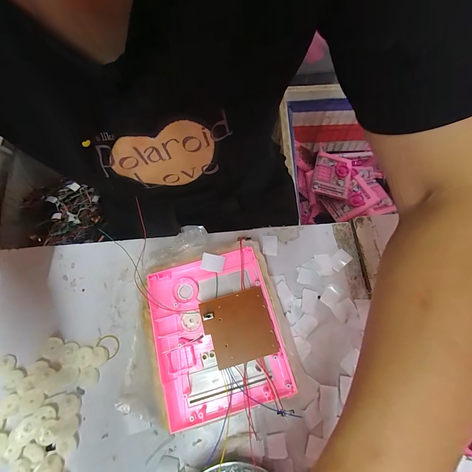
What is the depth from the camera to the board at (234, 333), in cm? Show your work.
Edges: (228, 294), (248, 362)
Actual span parallel to the image plane ≈ 7.9 cm
Span in pixels = √((248 − 228)² + (362 − 294)²) = 71 px
Focal length ≈ 250 px
Depth = focal length × actual span / span in pixels = 250 × 7.9 / 71 = 27.8 cm
